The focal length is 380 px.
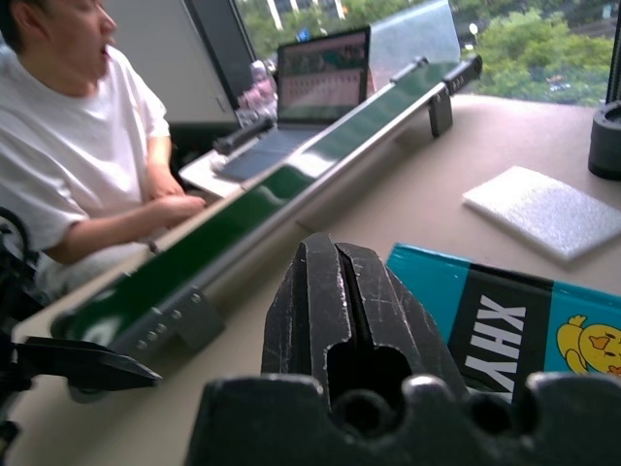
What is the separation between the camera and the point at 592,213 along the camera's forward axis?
32.9 cm

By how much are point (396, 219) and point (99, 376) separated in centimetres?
31.0

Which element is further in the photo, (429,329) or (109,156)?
(109,156)

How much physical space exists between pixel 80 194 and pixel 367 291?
913 mm

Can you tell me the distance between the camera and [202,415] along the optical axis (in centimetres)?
5.4

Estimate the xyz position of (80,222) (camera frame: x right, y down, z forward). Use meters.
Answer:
(-0.488, -0.021, 0.815)

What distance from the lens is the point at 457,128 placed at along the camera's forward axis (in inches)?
20.51

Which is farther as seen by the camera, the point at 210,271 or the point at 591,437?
the point at 210,271

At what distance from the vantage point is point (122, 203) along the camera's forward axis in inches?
34.91

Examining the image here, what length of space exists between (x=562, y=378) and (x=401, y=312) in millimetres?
26

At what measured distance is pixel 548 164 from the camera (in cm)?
40.4

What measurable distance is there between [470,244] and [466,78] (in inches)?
12.61

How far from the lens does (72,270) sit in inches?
32.15

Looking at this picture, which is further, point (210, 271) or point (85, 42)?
point (85, 42)

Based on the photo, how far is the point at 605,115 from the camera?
0.353 m

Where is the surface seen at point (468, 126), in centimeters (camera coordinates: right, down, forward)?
(21.8, -14.3, 51.6)

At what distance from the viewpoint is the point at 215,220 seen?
16.77 inches
